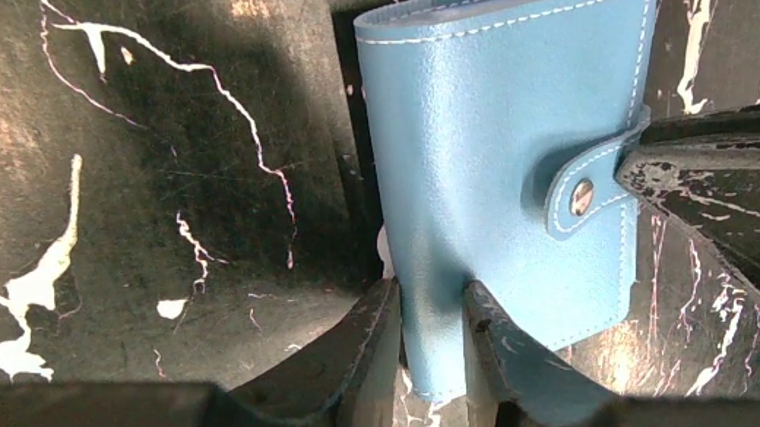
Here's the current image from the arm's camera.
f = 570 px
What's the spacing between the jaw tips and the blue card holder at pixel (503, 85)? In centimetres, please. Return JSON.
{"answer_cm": 5.7}
